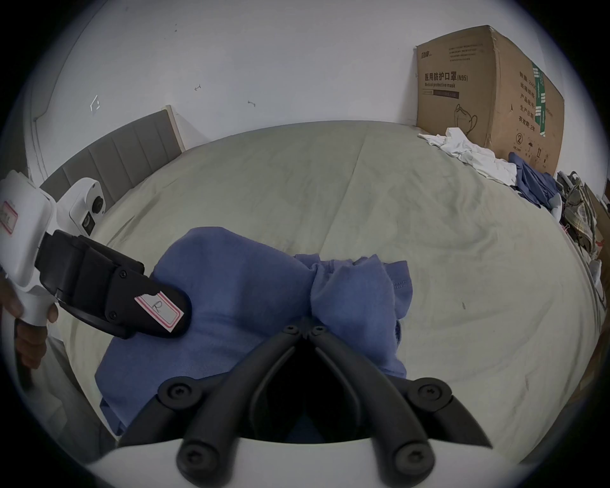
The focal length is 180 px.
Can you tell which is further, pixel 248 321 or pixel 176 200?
pixel 176 200

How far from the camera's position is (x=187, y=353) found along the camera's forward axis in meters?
0.101

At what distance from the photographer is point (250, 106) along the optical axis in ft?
2.675

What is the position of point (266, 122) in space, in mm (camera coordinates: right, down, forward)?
(-223, -708, 880)

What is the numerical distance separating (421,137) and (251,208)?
661 millimetres

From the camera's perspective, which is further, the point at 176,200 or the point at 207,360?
the point at 176,200

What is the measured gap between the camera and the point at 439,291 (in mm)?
121

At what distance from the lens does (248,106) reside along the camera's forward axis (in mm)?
813

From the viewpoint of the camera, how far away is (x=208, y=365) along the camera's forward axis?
9.6cm

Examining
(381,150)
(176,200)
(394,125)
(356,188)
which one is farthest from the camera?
(394,125)

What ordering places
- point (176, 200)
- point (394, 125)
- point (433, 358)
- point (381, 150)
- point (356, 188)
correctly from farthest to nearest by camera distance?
point (394, 125)
point (381, 150)
point (176, 200)
point (356, 188)
point (433, 358)

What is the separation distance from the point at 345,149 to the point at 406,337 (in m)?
0.400

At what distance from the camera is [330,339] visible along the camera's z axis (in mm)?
80

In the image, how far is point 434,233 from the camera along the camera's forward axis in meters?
0.165

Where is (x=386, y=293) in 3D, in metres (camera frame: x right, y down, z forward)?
(0.050, 0.030, 0.101)

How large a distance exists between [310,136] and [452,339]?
1.992 feet

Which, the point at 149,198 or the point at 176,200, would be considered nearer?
the point at 176,200

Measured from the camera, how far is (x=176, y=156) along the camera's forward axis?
93.0 centimetres

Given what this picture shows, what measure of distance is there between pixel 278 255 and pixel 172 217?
0.256m

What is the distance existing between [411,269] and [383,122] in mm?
944

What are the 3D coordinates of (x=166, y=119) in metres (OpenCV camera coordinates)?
(-0.911, -0.829, 0.766)

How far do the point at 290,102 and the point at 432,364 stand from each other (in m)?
1.120

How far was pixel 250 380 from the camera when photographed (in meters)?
0.052
